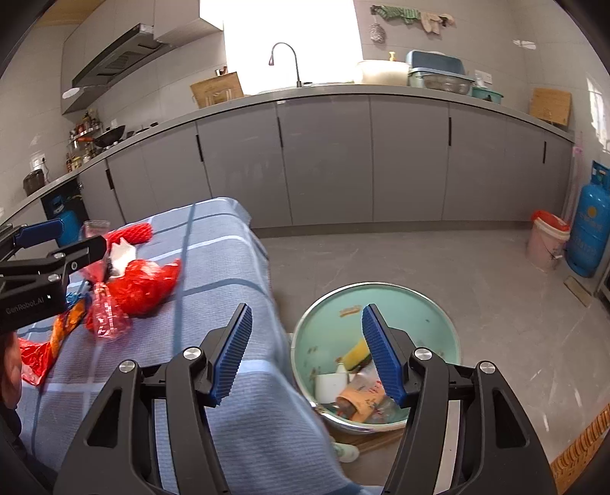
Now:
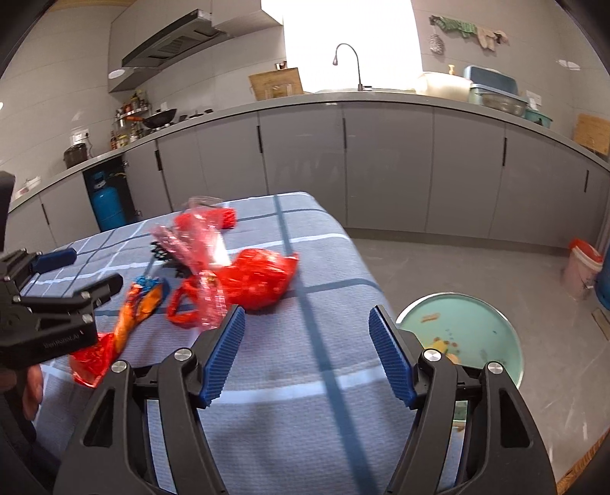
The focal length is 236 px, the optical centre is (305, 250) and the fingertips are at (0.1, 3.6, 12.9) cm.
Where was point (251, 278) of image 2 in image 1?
[132, 287]
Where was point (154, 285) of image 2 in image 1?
[78, 300]
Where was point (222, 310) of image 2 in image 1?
[111, 317]
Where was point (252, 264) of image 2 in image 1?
[132, 273]
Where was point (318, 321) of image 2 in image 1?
[183, 321]
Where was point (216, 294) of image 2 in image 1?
[106, 303]
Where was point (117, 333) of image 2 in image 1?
[52, 342]
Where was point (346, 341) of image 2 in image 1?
[198, 339]
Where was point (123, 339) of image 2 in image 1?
[57, 347]
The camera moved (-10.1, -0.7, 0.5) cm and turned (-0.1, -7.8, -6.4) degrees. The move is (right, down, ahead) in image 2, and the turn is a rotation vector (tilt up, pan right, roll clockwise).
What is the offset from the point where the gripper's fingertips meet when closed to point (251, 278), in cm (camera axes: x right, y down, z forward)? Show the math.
In image 1: (132, 287)
Lens distortion: too large to triangulate
Depth ~ 20.4 cm
Right of the camera = (x - centre x) * depth / focal length = (251 - 305) * 20.4 / 236 = -4.7 cm
Down from the camera = (y - centre y) * depth / focal length = (278 - 250) * 20.4 / 236 = 2.4 cm
Offset = (right, down, depth) - fingertips = (-4.7, 2.4, 20.4) - (0.1, 3.6, 12.9) = (-4.8, -1.2, 7.5) cm
Between the fingers? no
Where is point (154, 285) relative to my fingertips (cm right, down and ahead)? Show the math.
In image 1: (78, 300)
Lens distortion: too large to triangulate
Depth ~ 22.2 cm
Right of the camera ~ -16.8 cm
Down from the camera ~ 4.0 cm
Offset = (right, down, depth) - fingertips = (-16.8, 4.0, 22.2) - (0.1, 3.6, 12.9) = (-16.9, 0.4, 9.3) cm
Between the fingers? no
